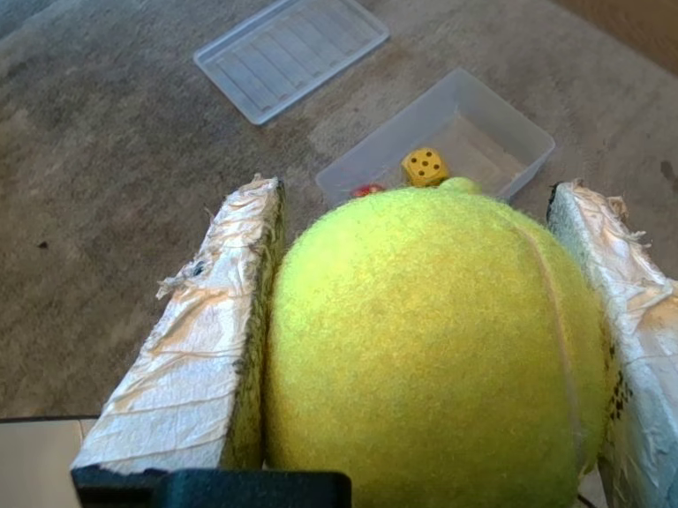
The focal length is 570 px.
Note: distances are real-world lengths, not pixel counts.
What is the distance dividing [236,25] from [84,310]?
52.5 centimetres

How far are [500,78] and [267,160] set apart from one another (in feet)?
1.253

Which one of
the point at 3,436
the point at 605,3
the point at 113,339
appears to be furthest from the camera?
the point at 605,3

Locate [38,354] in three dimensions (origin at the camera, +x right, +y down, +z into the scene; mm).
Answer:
(-391, 130, 759)

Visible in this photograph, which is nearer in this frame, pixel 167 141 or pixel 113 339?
pixel 113 339

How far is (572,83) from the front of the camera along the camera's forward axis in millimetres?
844

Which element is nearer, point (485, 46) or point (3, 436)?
point (3, 436)

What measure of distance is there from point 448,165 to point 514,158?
9.7cm

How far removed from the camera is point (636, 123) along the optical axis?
80.8 centimetres

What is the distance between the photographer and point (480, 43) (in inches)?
35.13

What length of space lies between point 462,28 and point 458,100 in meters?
0.185

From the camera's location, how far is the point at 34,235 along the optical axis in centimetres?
83.0

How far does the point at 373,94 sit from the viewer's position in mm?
870

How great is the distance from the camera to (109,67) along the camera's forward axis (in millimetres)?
944

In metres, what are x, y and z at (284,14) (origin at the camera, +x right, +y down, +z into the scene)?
(-0.093, -0.409, 0.954)

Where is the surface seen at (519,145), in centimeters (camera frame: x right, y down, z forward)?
(25.3, -15.4, 77.8)

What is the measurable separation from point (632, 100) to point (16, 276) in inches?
36.67

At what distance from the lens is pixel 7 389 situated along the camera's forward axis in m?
0.745

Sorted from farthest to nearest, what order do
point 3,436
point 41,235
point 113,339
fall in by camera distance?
point 41,235
point 113,339
point 3,436

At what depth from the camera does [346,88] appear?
879 millimetres

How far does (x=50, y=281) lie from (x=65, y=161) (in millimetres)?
196

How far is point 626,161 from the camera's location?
782 millimetres
